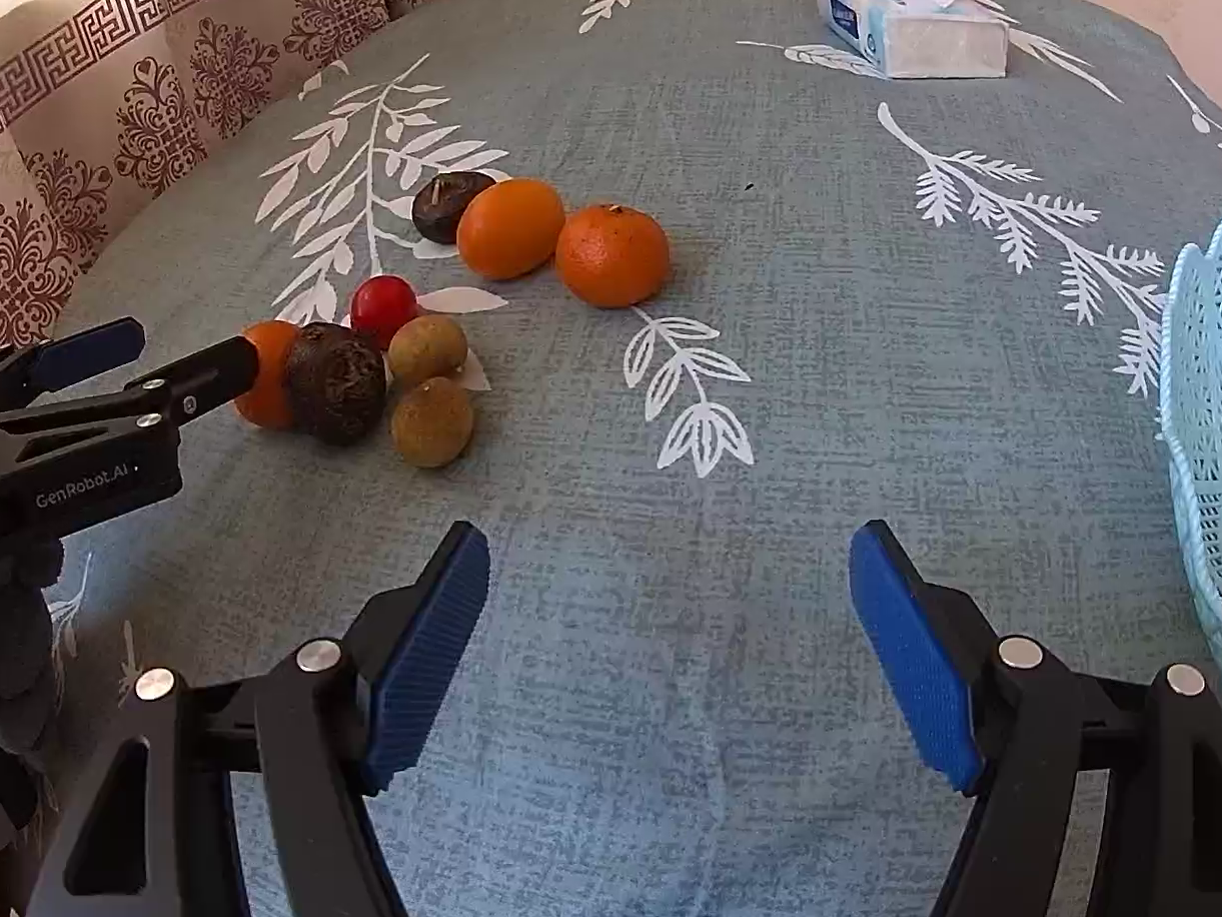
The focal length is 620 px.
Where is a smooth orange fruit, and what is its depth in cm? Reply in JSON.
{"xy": [511, 225], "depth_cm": 22.3}
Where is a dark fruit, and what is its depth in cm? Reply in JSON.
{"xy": [333, 370], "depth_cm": 17.7}
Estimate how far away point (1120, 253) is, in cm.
21.3
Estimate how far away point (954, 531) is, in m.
0.149
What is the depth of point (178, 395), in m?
0.137
